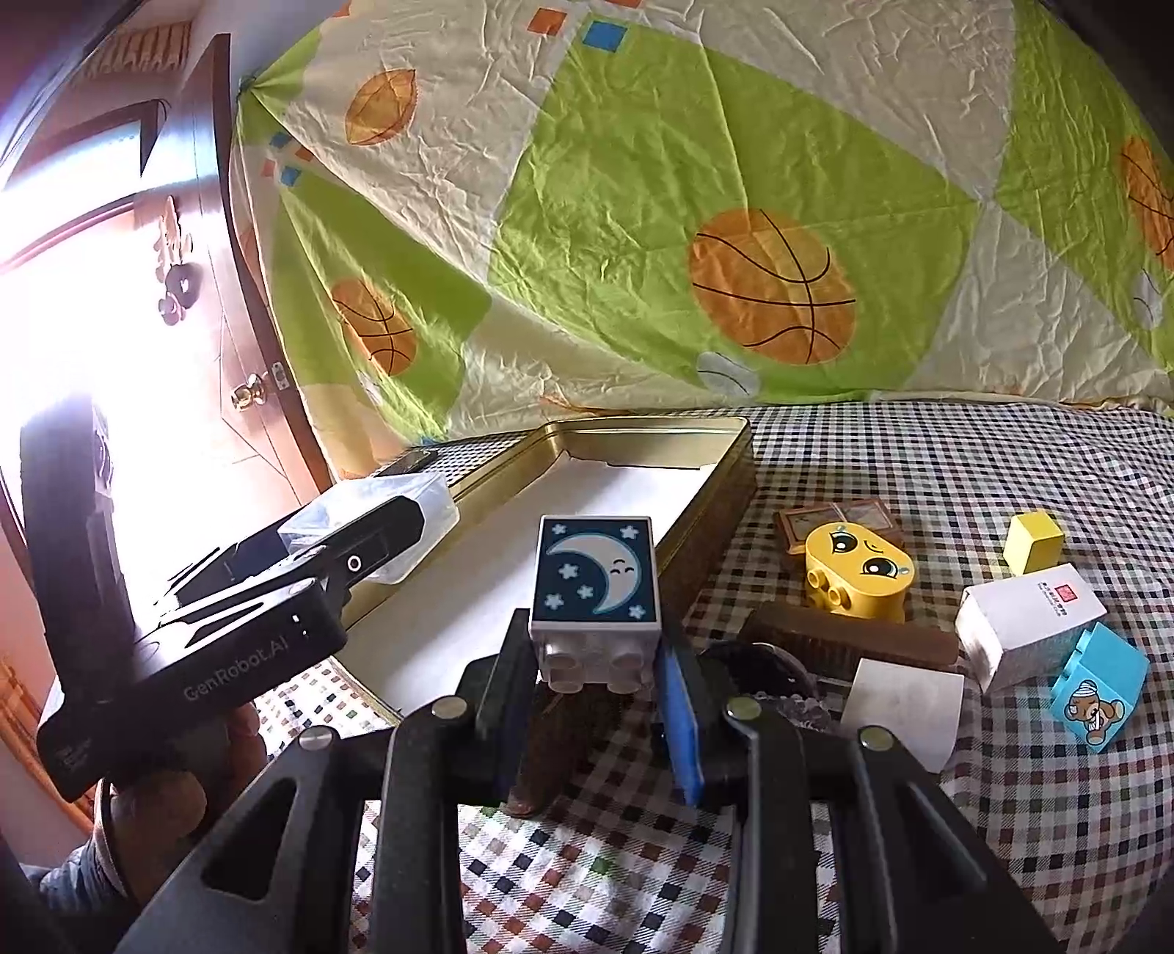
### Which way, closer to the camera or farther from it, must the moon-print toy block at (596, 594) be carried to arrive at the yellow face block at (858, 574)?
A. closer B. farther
B. farther

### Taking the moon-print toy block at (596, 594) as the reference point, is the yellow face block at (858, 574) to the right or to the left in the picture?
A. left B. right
B. right

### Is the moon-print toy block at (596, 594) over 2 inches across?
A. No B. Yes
A. No

